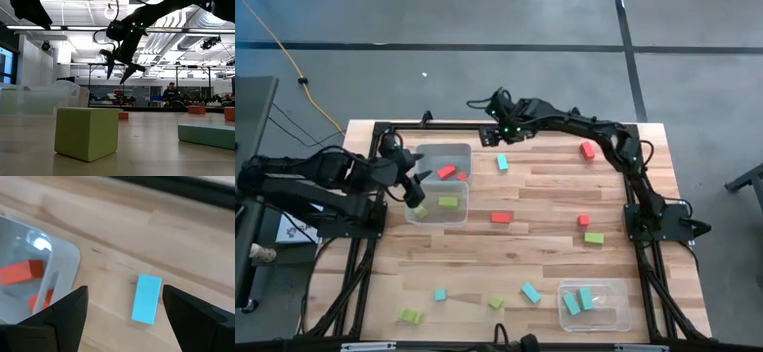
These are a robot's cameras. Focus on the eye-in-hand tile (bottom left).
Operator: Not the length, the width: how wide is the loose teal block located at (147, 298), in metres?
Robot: 0.030 metres
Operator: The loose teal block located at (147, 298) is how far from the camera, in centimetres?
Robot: 20.6 centimetres
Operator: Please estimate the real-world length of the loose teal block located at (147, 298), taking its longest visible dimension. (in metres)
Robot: 0.061 metres
